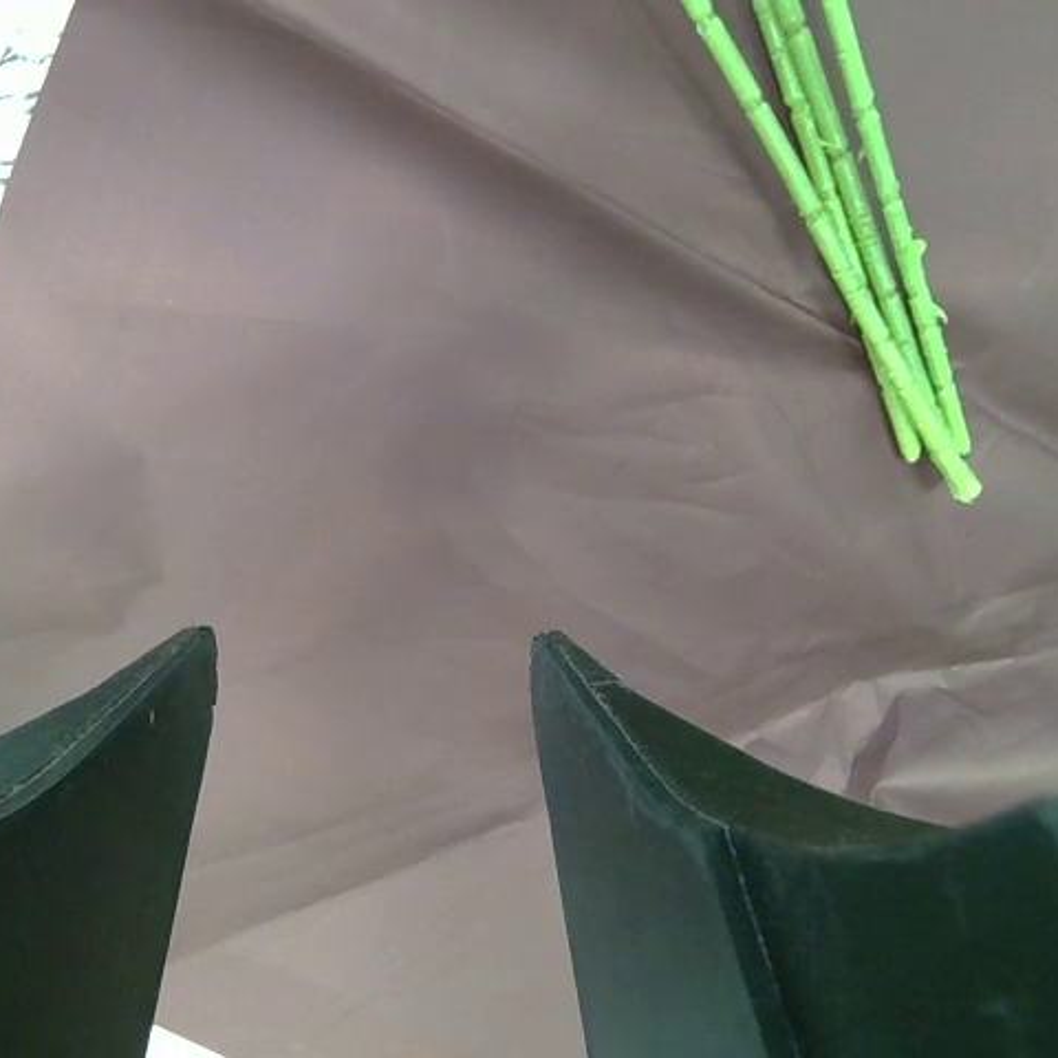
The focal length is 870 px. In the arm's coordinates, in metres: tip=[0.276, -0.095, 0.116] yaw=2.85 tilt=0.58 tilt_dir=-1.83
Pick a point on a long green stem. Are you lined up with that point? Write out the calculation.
Long green stem: at (946, 452)
Going straight down, the gripper lands at: (392, 498)
Offset right in the image ≈ 0.152 m
Offset up in the image ≈ 0.015 m
Image right, in the arm's axes = (cos(yaw), sin(yaw)) = (cos(2.85), sin(2.85)) = (-0.958, 0.287)
Image up, in the arm's axes = (-sin(yaw), cos(yaw)) = (-0.287, -0.958)
Move = offset right × image right + offset up × image up = 0.152 × (-0.958, 0.287) + 0.015 × (-0.287, -0.958) = (-0.150, 0.029) m
Target = tip + move = (0.276, -0.095) + (-0.150, 0.029) = (0.126, -0.066) m
Distance to move = √((-0.150)² + 0.029²) = 0.153 m
Lined up (within 0.02 m)? 0.153 ≥ 0.02, so no
